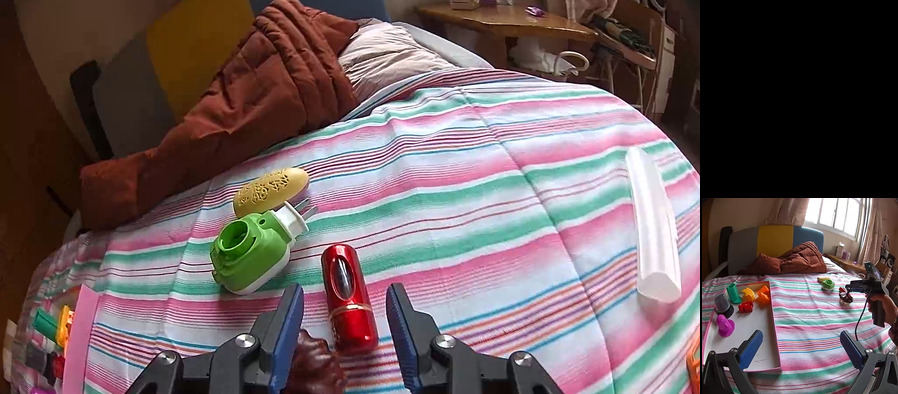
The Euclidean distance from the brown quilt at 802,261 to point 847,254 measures 112.7 centimeters.
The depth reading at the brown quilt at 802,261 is 49.9 centimeters.
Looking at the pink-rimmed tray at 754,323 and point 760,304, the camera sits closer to the pink-rimmed tray at 754,323.
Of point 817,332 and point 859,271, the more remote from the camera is point 859,271.
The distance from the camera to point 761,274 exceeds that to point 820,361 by 29.6 centimeters.
